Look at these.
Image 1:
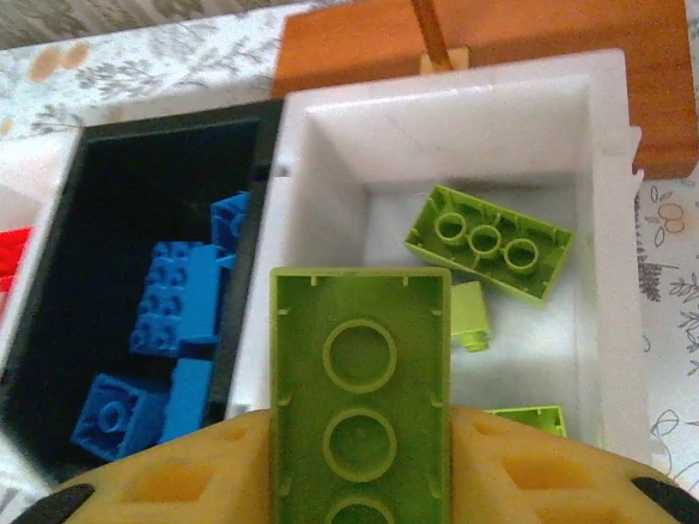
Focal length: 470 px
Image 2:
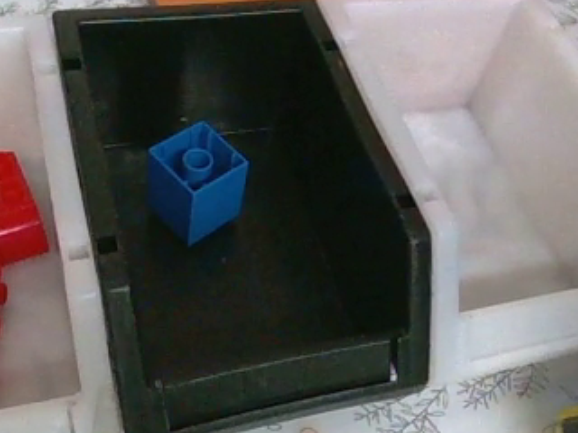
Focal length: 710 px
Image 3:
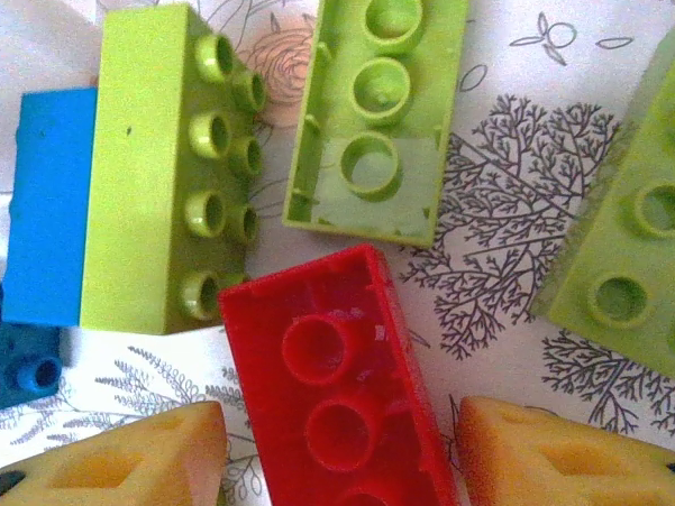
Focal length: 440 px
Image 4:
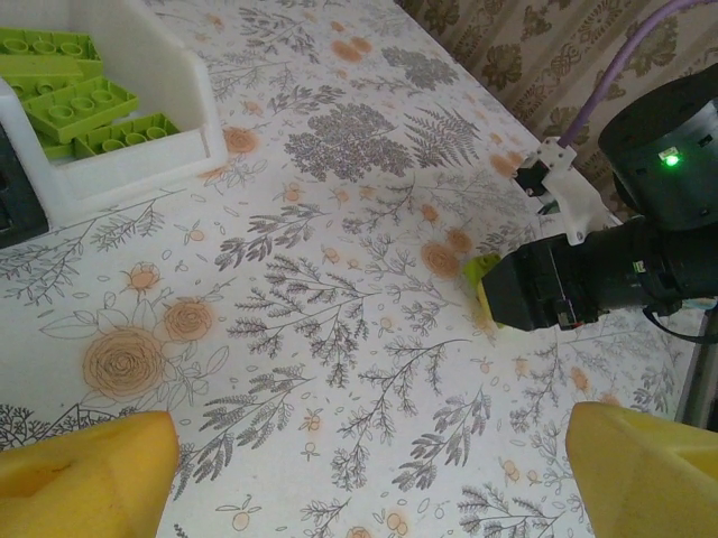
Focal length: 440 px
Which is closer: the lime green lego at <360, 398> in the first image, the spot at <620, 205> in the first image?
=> The lime green lego at <360, 398> in the first image is in front.
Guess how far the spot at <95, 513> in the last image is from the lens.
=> About 3 in from the camera.
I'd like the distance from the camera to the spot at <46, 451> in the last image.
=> It's roughly 3 in from the lens.
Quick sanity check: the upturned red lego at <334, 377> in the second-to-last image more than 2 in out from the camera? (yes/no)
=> Yes.
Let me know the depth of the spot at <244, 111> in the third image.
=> That's 4 in.
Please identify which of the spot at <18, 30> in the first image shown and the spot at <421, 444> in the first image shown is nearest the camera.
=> The spot at <421, 444> in the first image shown is the nearer one.
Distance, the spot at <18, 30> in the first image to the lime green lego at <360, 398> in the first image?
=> Somewhere around 22 in.
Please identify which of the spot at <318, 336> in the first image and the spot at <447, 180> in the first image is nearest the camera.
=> It's the spot at <318, 336> in the first image.
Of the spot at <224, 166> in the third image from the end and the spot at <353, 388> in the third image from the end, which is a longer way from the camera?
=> The spot at <224, 166> in the third image from the end is deeper.
